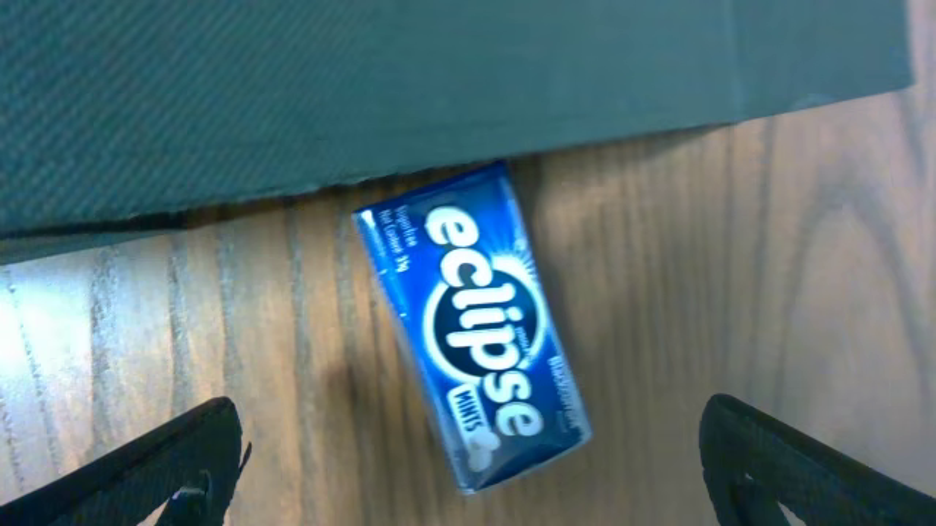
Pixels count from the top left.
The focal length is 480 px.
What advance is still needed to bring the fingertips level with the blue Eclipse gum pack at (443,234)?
0.032 metres

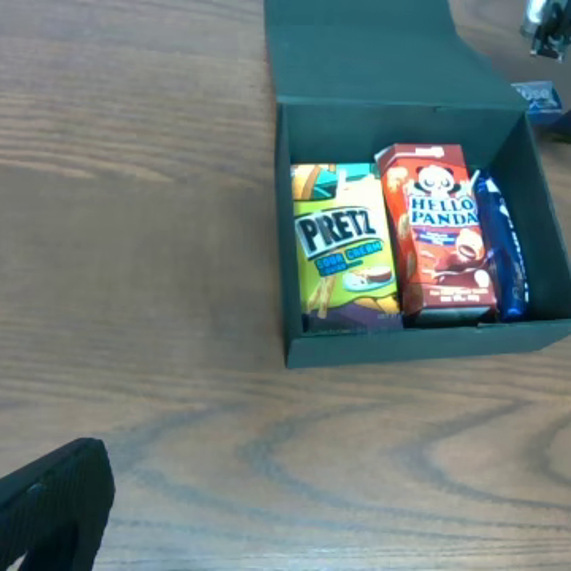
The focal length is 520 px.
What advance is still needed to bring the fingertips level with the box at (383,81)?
0.373 metres

